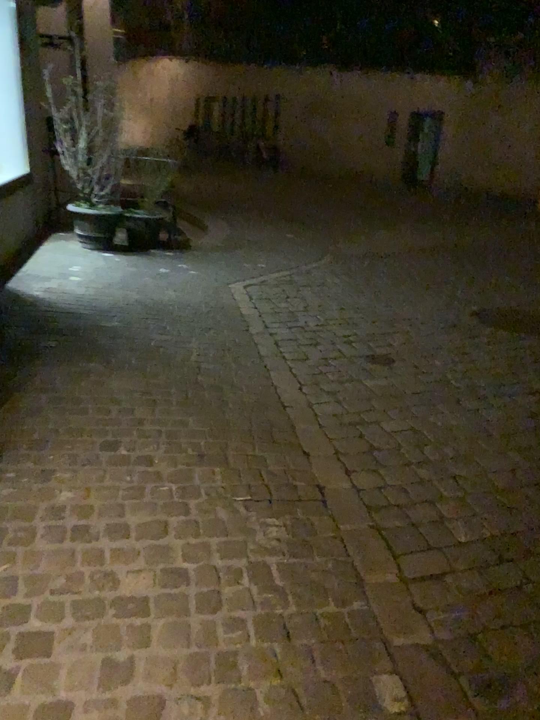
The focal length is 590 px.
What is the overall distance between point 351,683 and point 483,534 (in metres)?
0.86

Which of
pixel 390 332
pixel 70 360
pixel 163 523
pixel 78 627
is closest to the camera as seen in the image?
pixel 78 627

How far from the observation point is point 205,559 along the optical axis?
188 centimetres

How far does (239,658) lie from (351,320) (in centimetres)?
331

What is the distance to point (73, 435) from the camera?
2508 millimetres

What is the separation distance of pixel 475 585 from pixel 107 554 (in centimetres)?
117

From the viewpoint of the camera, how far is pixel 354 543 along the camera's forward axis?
80.3 inches

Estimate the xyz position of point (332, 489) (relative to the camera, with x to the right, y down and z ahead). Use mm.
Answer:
(248, 542, 2344)

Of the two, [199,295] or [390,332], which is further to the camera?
[199,295]

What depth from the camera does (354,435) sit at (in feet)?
9.16

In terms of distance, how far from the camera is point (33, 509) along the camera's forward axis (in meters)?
2.04

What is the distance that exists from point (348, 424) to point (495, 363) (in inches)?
53.3

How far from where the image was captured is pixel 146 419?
2.72 m

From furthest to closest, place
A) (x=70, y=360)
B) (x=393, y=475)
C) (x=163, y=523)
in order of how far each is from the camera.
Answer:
(x=70, y=360)
(x=393, y=475)
(x=163, y=523)

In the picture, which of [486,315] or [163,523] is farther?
[486,315]

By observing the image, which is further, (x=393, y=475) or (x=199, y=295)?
(x=199, y=295)

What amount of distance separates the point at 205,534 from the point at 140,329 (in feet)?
6.96

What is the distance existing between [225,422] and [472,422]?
1234 mm

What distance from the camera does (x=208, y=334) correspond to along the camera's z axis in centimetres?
397

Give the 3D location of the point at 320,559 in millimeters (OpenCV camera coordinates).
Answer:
(169, 679, 1942)

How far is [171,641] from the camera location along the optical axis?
158cm

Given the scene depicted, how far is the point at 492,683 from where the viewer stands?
156 cm

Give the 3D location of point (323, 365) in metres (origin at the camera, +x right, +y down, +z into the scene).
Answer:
(0.33, 0.08, 3.64)
